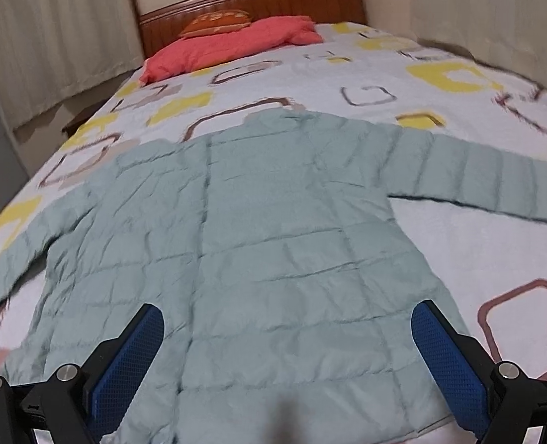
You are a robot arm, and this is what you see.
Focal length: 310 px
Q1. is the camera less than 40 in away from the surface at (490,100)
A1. yes

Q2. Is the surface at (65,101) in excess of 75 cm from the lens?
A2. yes

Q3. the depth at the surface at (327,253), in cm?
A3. 27.9 cm

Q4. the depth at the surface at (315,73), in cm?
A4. 80.3 cm

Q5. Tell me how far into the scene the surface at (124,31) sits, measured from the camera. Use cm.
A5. 144.8 cm

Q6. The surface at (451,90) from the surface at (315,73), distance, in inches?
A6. 15.3 in

